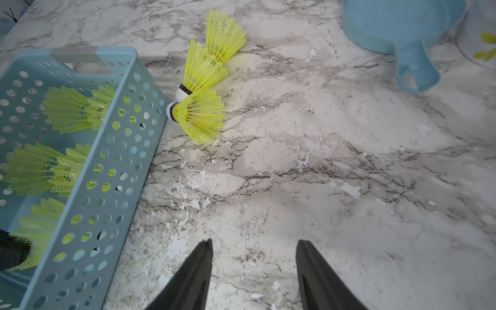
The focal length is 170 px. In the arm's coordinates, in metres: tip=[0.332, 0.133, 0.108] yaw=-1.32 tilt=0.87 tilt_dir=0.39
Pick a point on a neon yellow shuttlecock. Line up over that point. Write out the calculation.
Neon yellow shuttlecock: pixel (226, 40)
Going straight down, the gripper lands at: (264, 242)
Error right in the picture ≈ -0.045 m
Error up in the picture ≈ 0.244 m
Picture right, in the arm's axes = (cos(yaw), sin(yaw)) = (cos(-1.32), sin(-1.32)) = (0.248, -0.969)
Picture up, in the arm's axes = (-sin(yaw), cos(yaw)) = (0.969, 0.248)
Move = error right * picture right + error up * picture up = -0.045 * (0.248, -0.969) + 0.244 * (0.969, 0.248) = (0.225, 0.104) m
Goal = tip + move = (0.332, 0.133) + (0.225, 0.104) = (0.557, 0.237) m
Distance to move = sqrt(0.225^2 + 0.104^2) = 0.248 m
Lined up before moving (within 0.02 m)? 0.248 >= 0.02, so no
